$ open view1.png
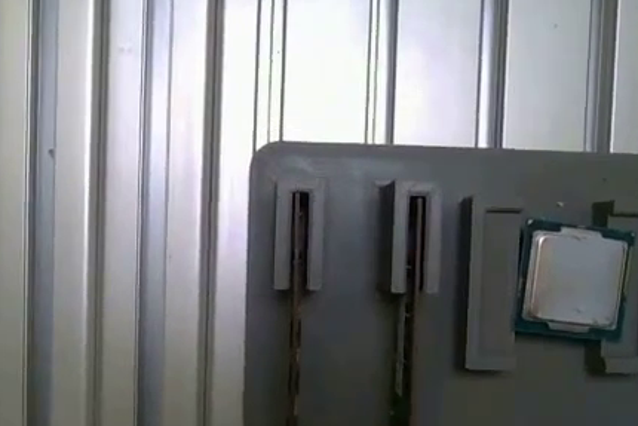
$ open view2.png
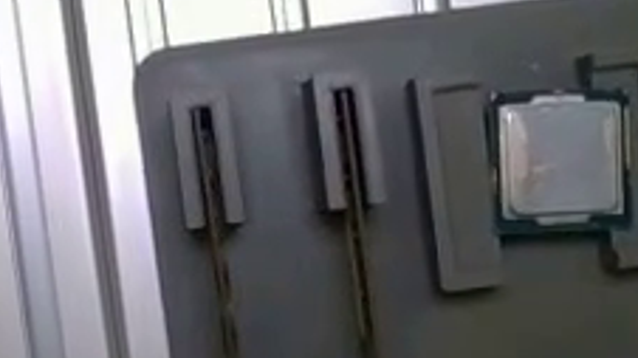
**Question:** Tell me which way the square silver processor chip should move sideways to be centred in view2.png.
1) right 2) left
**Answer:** 2)

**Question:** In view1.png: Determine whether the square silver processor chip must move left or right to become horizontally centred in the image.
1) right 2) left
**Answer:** 2)

